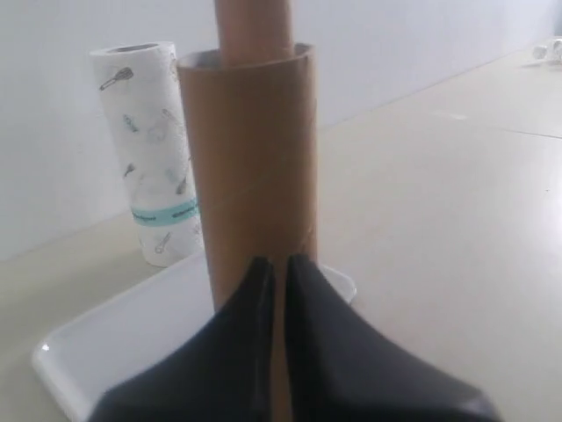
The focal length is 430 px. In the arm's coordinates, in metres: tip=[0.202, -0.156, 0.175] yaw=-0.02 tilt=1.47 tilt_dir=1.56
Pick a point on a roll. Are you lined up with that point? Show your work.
Roll: pixel (135, 75)
Spot straight below the gripper: below the picture
Offset right in the picture ≈ -0.139 m
Offset up in the picture ≈ 0.325 m
Picture right, in the arm's axes = (cos(yaw), sin(yaw)) = (cos(-0.02), sin(-0.02)) = (1.000, -0.020)
Picture up, in the arm's axes = (-sin(yaw), cos(yaw)) = (0.020, 1.000)
Move = offset right × picture right + offset up × picture up = -0.139 × (1.000, -0.020) + 0.325 × (0.020, 1.000) = (-0.133, 0.328) m
New position = tip + move = (0.202, -0.156) + (-0.133, 0.328) = (0.069, 0.172) m
Length of the move = √((-0.133)² + 0.328²) = 0.354 m
Lined up (within 0.02 m)? 0.354 ≥ 0.02, so no
